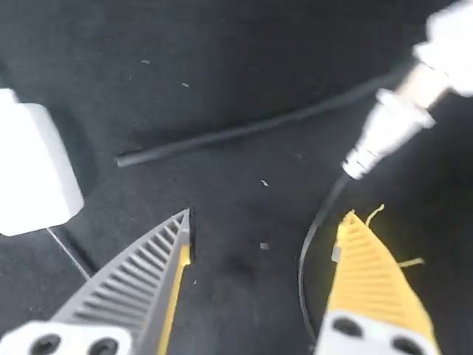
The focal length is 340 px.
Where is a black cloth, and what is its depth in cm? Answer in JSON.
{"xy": [244, 59], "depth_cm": 14.0}
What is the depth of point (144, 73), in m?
0.141
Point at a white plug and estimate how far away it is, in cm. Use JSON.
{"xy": [390, 122], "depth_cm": 14.8}
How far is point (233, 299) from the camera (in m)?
0.181
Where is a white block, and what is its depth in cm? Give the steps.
Pixel: (33, 174)
Edge pixels: (42, 106), (42, 228)
Span in pixels = 228 - 106 = 122 px
True span ~ 5.1 cm
Distance from the camera = focal length * true span / span in pixels = 340 * 5.1 / 122 = 14.2 cm
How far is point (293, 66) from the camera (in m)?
0.141
